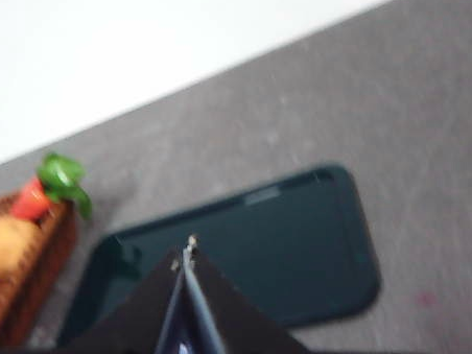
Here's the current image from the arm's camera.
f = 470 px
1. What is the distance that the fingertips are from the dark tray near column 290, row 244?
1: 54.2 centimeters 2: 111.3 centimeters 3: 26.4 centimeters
3
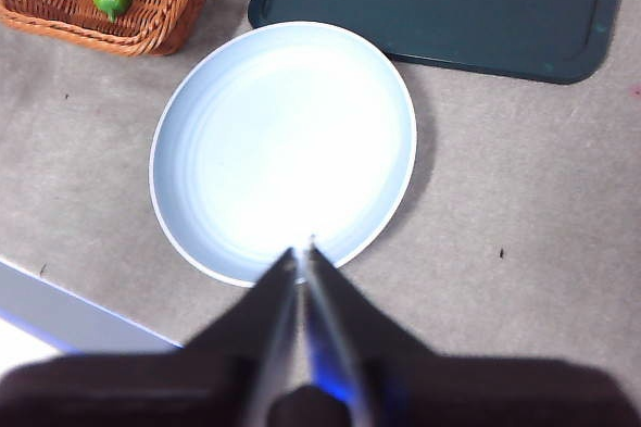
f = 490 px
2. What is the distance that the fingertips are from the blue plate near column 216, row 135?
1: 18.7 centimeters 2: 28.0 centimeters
2
